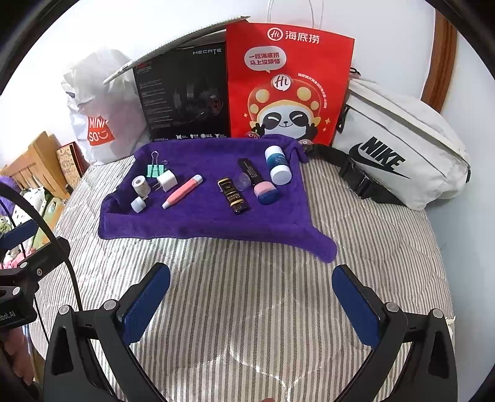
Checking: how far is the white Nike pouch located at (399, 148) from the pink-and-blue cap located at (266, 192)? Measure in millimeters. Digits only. 272
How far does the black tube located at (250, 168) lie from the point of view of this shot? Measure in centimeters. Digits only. 34.7
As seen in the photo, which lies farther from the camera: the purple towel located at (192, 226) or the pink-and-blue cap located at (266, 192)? pink-and-blue cap
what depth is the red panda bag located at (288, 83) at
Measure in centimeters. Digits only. 29.3
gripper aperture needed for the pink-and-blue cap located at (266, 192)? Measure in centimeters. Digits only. 3.4
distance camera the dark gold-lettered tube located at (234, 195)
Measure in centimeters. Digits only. 30.8
